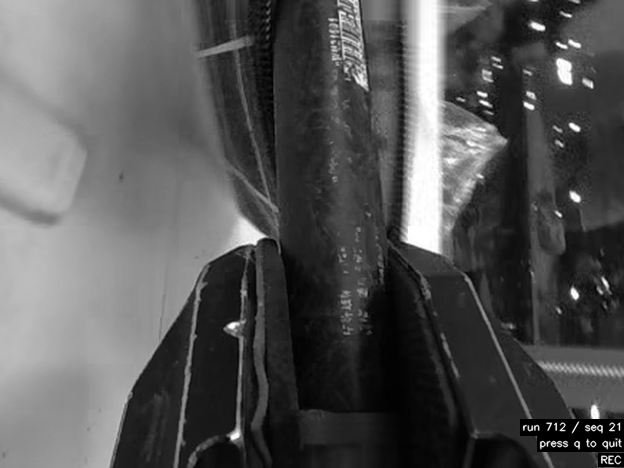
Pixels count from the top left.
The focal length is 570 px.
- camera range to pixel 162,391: 62 mm
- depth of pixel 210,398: 60 mm
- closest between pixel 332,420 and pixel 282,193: Pixel 332,420
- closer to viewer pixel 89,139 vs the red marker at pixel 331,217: The red marker at pixel 331,217
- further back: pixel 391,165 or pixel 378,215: Pixel 391,165
